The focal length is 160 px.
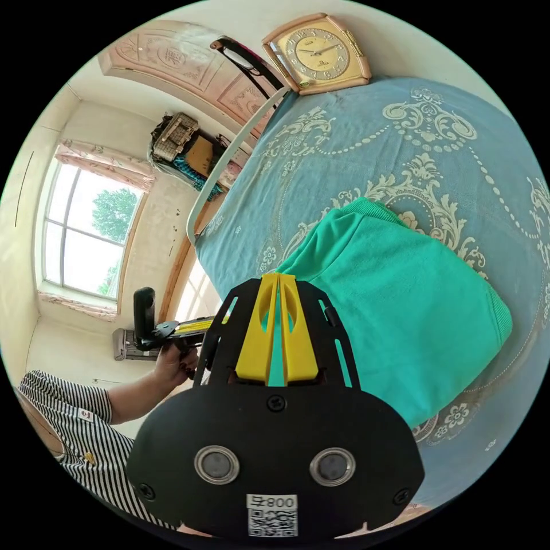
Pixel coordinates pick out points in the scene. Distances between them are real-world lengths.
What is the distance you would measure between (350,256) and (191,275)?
2.851m

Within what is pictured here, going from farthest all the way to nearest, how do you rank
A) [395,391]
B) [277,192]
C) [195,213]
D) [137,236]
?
[137,236] → [195,213] → [277,192] → [395,391]

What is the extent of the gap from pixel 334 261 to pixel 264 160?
0.554m

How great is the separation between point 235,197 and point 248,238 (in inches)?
9.98

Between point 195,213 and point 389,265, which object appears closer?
point 389,265

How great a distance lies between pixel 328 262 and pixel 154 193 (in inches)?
125.99

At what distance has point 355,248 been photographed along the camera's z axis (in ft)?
0.712

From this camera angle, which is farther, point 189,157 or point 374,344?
point 189,157

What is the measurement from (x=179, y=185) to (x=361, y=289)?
10.650 feet

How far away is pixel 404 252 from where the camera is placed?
184 millimetres

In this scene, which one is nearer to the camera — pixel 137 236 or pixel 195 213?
pixel 195 213

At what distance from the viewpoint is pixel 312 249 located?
0.257 m

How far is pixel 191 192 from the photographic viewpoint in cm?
249.1

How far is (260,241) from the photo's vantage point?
16.99 inches

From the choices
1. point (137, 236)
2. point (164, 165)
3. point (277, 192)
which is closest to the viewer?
point (277, 192)

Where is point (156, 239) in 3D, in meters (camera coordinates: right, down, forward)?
(-2.270, -0.770, 2.513)

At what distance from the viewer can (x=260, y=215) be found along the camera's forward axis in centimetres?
46.5

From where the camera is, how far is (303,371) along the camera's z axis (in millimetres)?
60

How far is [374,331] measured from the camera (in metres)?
0.199

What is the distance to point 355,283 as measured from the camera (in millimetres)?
225

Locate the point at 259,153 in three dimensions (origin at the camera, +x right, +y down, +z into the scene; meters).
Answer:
(-0.068, -0.552, 0.571)

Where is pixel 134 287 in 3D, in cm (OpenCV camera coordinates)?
(-289.2, 17.2, 255.8)

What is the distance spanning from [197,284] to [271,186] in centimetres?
223.5
